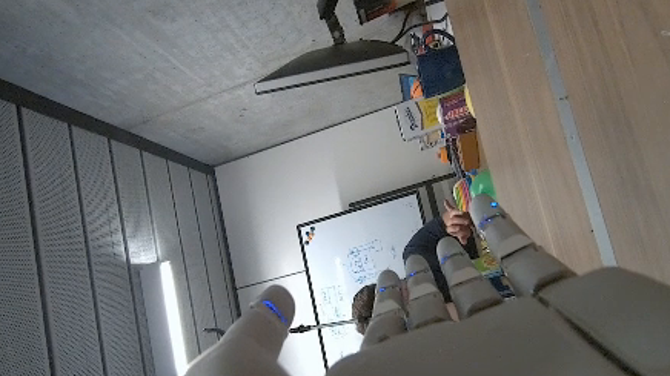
the point at (31, 263) range from camera	1.30 m.
the point at (597, 37) camera range	0.20 m.
the point at (318, 132) distance from lens	2.40 m.
depth to the point at (186, 303)	1.91 m.
the point at (271, 100) or the point at (647, 218) in front	The point at (647, 218).
the point at (644, 135) / the point at (318, 132) distance	2.26 m.
the point at (644, 135) depth value	0.17 m.
